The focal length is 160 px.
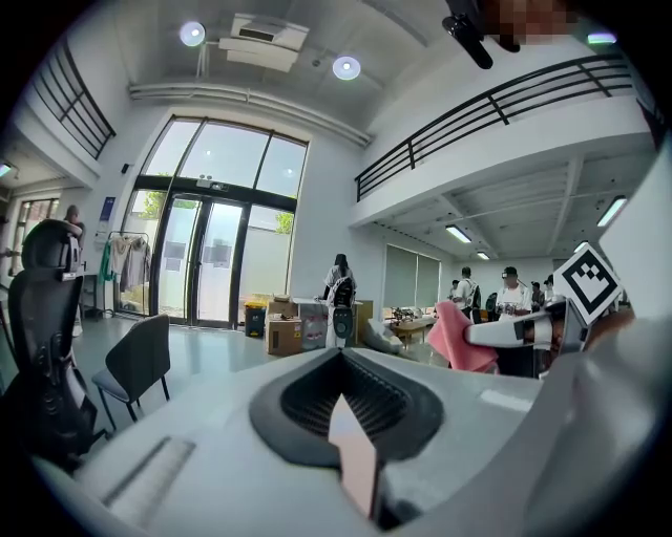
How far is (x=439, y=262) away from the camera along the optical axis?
5196 mm

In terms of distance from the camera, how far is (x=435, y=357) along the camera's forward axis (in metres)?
2.431

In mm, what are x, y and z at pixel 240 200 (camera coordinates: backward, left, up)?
(-2513, 1804, 1303)

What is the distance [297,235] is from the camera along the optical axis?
2.820 metres

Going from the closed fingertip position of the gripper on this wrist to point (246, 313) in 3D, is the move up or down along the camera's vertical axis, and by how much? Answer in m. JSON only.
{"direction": "down", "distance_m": 0.603}

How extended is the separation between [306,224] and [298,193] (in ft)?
2.281

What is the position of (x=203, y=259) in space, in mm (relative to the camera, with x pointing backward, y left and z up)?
(-2256, 2346, 209)

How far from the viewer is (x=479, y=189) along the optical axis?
1732 millimetres

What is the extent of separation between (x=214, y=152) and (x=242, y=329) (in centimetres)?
347.8

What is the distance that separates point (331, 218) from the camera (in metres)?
3.136

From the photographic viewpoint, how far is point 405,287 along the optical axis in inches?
169.27

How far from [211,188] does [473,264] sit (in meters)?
7.699

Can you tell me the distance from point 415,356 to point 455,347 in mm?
2965

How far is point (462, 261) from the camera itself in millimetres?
5138

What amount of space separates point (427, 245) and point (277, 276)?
4.552 meters

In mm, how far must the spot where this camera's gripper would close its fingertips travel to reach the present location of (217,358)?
2229

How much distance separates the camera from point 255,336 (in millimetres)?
2328

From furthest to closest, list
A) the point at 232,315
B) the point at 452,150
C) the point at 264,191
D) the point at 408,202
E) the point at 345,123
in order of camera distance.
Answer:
the point at 345,123
the point at 264,191
the point at 232,315
the point at 408,202
the point at 452,150

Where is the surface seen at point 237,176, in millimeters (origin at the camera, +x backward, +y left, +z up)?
(-2487, 1946, 1826)

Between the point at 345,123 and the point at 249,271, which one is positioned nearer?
the point at 249,271

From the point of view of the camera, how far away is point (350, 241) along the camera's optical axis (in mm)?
3330

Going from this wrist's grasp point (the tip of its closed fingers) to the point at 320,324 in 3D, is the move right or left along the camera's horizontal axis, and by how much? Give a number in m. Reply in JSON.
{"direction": "left", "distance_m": 0.296}

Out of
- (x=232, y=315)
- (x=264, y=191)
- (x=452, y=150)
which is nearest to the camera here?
(x=452, y=150)

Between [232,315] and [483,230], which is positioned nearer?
[232,315]

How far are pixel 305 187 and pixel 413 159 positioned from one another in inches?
79.22

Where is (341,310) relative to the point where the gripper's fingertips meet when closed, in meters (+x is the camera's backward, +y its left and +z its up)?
(-2.002, -0.023, -0.478)
